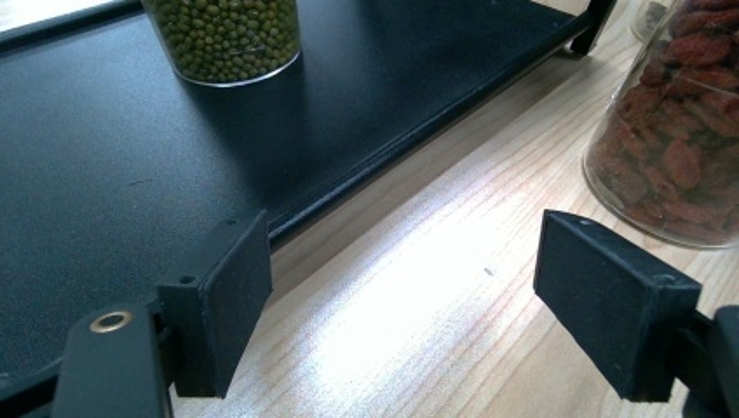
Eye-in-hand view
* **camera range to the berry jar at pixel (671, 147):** 12 centimeters
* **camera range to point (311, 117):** 16 centimeters
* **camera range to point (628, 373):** 7 centimeters
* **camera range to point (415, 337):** 11 centimeters
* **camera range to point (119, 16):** 21 centimeters
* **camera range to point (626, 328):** 7 centimeters
